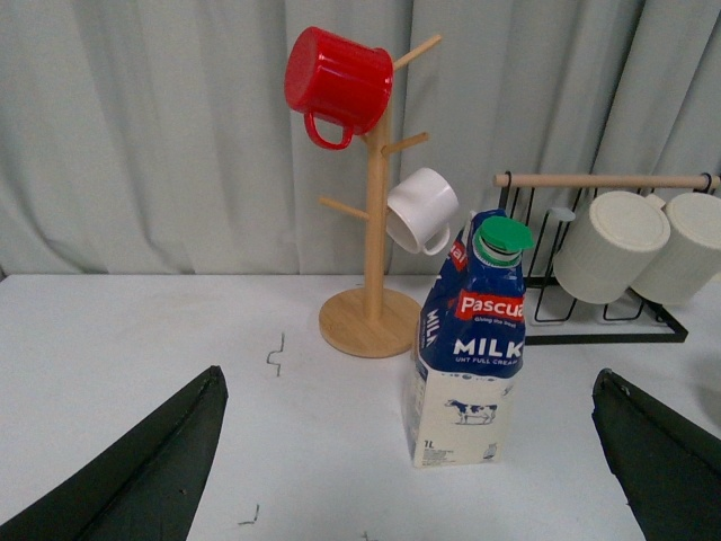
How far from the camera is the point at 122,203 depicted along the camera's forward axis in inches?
21.42

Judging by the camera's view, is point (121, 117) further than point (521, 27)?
Yes

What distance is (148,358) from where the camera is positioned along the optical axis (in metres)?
0.48

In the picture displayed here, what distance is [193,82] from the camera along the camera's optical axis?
460mm

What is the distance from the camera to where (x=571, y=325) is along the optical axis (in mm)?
536

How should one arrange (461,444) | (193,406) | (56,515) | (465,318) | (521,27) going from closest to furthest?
(56,515) → (193,406) → (465,318) → (461,444) → (521,27)

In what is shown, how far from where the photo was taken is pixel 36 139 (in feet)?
1.64

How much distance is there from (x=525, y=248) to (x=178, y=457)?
246 mm

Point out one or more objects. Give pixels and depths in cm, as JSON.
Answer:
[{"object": "red mug", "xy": [338, 78], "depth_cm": 35.3}]

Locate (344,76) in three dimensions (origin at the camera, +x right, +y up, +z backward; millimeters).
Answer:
(-13, 159, -354)

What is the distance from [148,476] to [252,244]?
21.17 inches

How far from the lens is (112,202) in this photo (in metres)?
0.54

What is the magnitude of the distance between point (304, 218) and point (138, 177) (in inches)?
7.97

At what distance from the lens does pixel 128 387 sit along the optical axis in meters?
0.45

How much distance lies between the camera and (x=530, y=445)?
1.289 ft

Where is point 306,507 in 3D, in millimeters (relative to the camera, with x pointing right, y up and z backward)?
(-41, -176, -342)

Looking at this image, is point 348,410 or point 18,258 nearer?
point 348,410

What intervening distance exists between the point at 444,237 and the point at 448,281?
210 millimetres
